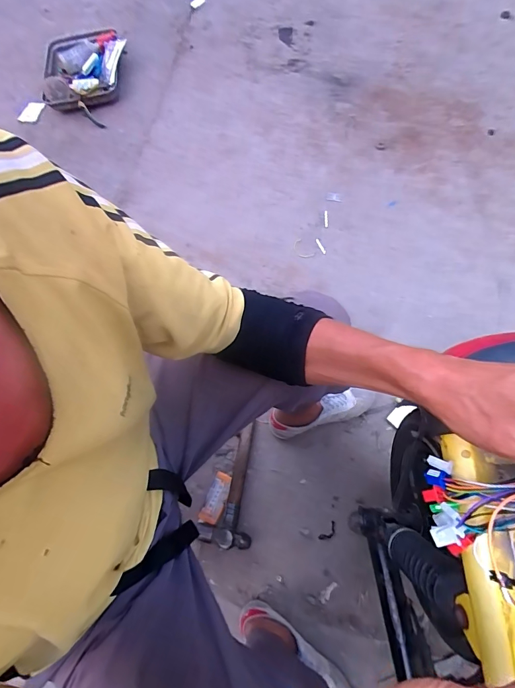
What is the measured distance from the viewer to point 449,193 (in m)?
1.119

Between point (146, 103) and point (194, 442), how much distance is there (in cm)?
122.3

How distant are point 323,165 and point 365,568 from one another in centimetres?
110.2

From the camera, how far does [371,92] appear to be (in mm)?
1235

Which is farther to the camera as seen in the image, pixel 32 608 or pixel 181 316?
pixel 181 316

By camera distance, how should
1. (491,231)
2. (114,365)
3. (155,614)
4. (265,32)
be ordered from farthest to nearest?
(265,32) → (491,231) → (155,614) → (114,365)

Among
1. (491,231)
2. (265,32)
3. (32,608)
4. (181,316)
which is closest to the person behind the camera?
(32,608)

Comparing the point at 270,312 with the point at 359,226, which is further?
the point at 359,226

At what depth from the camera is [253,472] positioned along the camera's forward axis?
0.901 m

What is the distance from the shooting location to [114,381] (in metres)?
0.328

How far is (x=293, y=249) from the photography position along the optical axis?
1076mm

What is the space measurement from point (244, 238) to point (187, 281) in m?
0.782

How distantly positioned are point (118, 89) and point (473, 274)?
128.2 cm

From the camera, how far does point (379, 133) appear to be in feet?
3.882

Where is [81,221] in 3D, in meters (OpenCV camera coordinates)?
(-0.133, -0.093, 0.279)

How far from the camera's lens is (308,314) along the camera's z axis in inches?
15.35

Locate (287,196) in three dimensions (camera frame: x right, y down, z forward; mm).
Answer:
(92, -450, 1130)

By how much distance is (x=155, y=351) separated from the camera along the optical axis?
0.416 metres

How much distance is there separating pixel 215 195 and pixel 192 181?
10.5 cm

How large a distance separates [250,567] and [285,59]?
1.525 m

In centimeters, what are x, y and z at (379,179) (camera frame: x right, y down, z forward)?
(37.3, -50.6, 113.9)

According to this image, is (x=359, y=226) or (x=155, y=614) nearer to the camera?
(x=155, y=614)

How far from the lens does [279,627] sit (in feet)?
2.390
